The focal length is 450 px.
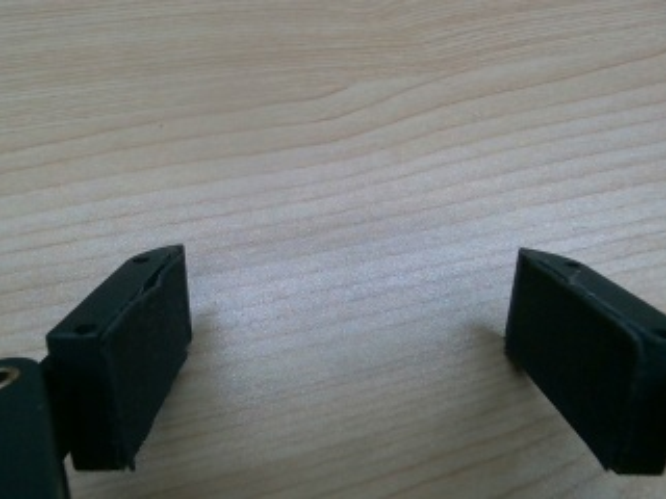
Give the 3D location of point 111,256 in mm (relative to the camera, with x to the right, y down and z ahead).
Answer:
(-58, 2, 114)

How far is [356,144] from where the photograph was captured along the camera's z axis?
13.7 cm

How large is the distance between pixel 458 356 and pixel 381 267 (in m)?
0.029

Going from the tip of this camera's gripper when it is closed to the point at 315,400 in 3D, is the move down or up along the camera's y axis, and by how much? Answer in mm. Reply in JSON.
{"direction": "down", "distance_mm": 26}

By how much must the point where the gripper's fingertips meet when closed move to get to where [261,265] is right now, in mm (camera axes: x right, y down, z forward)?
(-21, -4, 2)

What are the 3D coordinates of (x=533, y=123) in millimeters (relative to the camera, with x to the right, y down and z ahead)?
(63, -39, 145)

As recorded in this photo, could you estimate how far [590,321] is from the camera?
71 mm

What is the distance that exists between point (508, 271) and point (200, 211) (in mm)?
83

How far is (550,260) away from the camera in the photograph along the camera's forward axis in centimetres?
8.5

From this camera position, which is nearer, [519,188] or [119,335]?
[119,335]

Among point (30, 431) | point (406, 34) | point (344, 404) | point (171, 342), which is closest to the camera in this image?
point (30, 431)

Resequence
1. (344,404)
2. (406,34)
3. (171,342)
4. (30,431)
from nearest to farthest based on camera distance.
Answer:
(30,431)
(171,342)
(344,404)
(406,34)

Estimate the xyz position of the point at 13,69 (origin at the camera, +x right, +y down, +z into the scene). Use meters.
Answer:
(-0.108, -0.061, 0.145)

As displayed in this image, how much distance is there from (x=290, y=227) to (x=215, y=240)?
20 millimetres

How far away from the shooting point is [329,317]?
0.111 m

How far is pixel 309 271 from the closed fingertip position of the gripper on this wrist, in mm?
10

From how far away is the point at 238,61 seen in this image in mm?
151

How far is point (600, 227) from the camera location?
127mm

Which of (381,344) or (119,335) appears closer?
(119,335)

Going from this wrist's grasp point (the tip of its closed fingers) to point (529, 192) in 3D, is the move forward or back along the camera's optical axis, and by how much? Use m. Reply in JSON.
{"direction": "forward", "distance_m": 0.018}

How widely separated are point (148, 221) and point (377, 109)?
7.8 cm

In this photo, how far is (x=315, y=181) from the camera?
129 mm

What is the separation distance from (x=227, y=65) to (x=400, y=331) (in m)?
0.105

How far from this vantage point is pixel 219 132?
13.6 centimetres

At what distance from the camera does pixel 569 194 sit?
132mm

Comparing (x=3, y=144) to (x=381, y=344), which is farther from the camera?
(x=3, y=144)

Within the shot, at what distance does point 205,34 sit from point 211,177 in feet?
0.210
